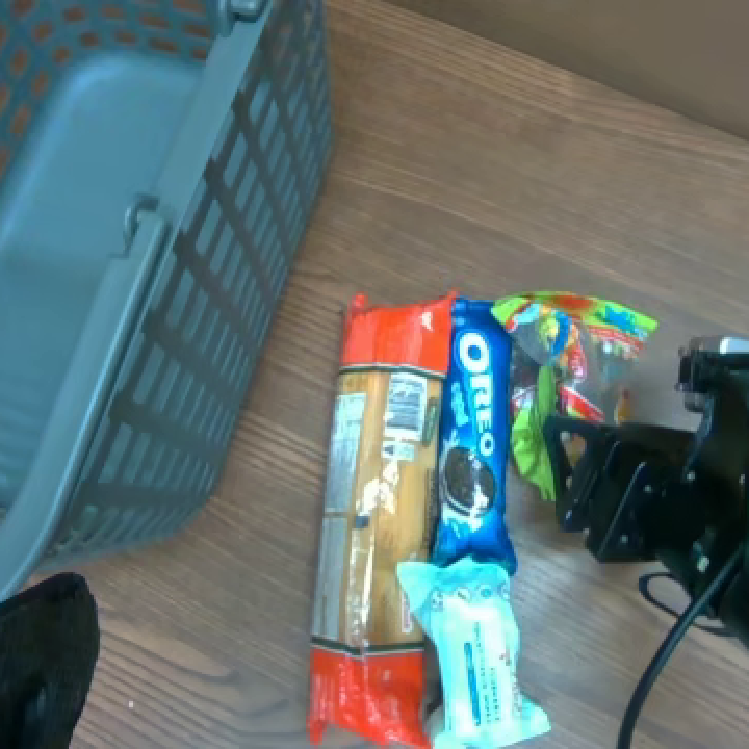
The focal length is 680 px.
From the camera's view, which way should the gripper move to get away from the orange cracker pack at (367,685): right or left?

right

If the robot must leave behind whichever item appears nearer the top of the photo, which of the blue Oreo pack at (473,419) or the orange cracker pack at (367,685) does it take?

the orange cracker pack

